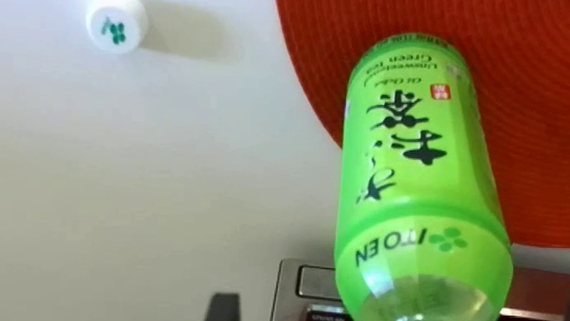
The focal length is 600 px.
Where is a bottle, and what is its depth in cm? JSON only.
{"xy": [420, 165], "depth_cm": 22.9}
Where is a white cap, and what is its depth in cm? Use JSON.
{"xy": [117, 23], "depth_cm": 32.5}
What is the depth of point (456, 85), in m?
0.27
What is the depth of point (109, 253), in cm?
46.6
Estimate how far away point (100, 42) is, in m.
0.33
